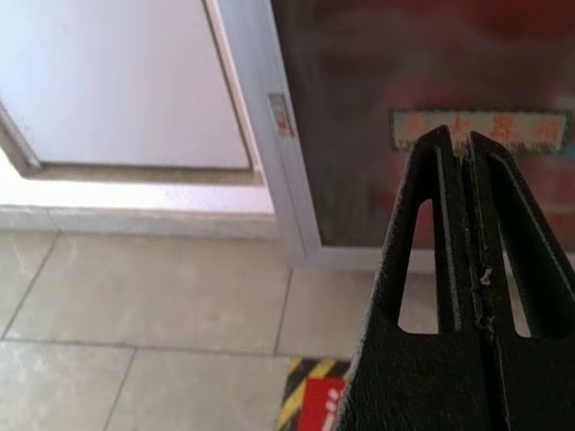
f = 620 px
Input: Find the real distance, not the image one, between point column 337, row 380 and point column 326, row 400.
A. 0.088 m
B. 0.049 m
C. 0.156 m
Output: B. 0.049 m
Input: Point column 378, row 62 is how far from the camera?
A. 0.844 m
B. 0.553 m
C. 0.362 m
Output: A. 0.844 m
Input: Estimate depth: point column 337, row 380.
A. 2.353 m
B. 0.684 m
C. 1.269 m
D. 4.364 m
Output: C. 1.269 m
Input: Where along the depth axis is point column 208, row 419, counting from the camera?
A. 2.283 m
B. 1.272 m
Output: B. 1.272 m
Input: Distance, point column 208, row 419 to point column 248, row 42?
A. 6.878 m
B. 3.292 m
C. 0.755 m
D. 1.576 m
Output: C. 0.755 m
